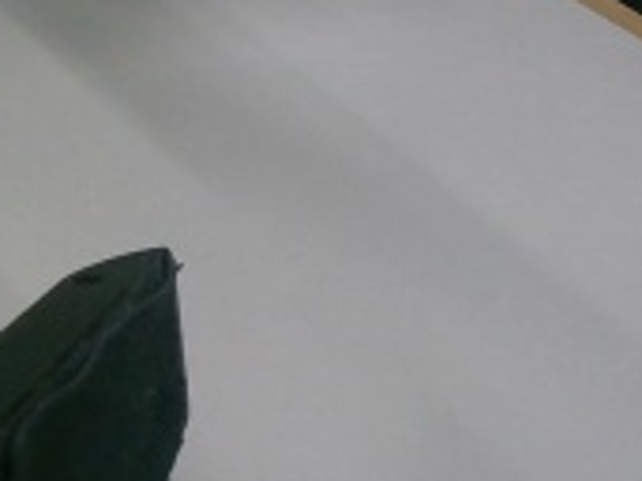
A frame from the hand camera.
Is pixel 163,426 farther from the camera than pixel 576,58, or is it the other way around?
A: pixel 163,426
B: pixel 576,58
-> B
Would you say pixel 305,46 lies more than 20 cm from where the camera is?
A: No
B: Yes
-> B
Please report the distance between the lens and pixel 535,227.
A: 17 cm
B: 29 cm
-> B
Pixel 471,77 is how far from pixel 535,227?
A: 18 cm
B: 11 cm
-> B
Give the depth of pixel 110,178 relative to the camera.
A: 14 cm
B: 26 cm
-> B
